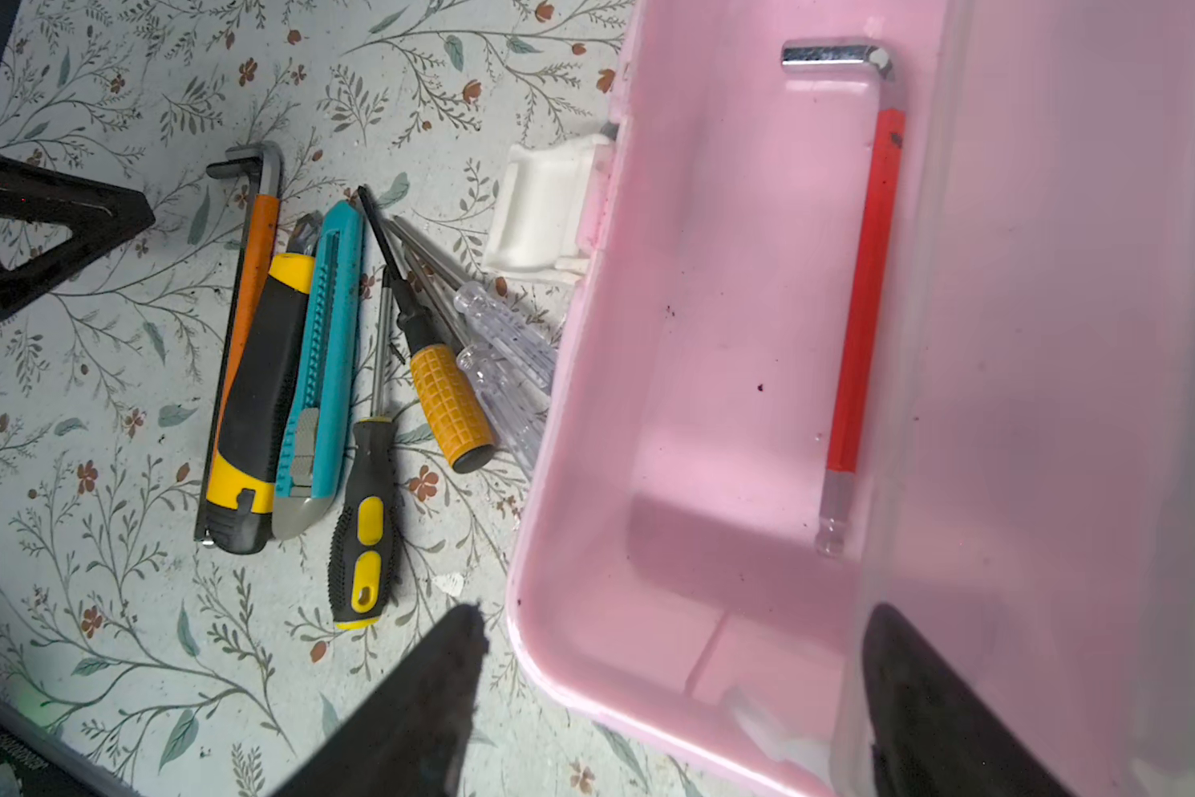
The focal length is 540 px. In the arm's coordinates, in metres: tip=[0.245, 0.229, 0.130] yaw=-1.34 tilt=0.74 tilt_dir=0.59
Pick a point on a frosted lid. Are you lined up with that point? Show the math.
Frosted lid: at (1168, 522)
Spot straight below the gripper: (761, 540)
Gap right in the image: about 0.128 m
Gap up in the image: about 0.009 m
Image right, in the arm's axes = (cos(yaw), sin(yaw)) = (cos(-1.34), sin(-1.34)) = (0.229, -0.973)
Image up, in the arm's axes = (-sin(yaw), cos(yaw)) = (0.973, 0.229)
Move = gap right * image right + gap up * image up = 0.128 * (0.229, -0.973) + 0.009 * (0.973, 0.229) = (0.038, -0.122) m
New position = tip + move = (0.245, 0.229) + (0.038, -0.122) = (0.283, 0.107) m
Length of the move = sqrt(0.038^2 + (-0.122)^2) = 0.128 m
Lined up (within 0.02 m)? 0.128 >= 0.02, so no
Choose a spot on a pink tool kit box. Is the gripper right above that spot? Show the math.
Pink tool kit box: at (970, 498)
Spot straight below the gripper: (761, 540)
Gap right in the image: about 0.072 m
Gap up in the image: about 0.015 m
Image right, in the arm's axes = (cos(yaw), sin(yaw)) = (cos(-1.34), sin(-1.34)) = (0.229, -0.973)
Image up, in the arm's axes = (-sin(yaw), cos(yaw)) = (0.973, 0.229)
Move = gap right * image right + gap up * image up = 0.072 * (0.229, -0.973) + 0.015 * (0.973, 0.229) = (0.031, -0.067) m
New position = tip + move = (0.245, 0.229) + (0.031, -0.067) = (0.276, 0.162) m
Length of the move = sqrt(0.031^2 + (-0.067)^2) = 0.074 m
Lined up (within 0.02 m)? 0.074 >= 0.02, so no
